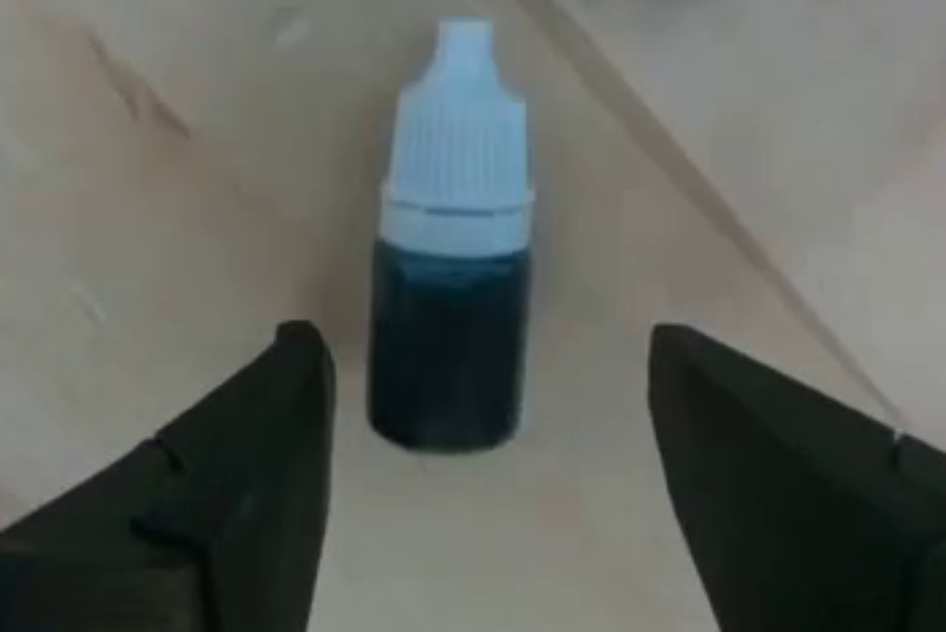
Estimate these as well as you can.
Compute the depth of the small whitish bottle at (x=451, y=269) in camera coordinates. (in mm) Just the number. 94
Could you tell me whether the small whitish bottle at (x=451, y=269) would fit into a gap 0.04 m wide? yep
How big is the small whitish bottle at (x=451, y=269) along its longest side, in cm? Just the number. 5.0
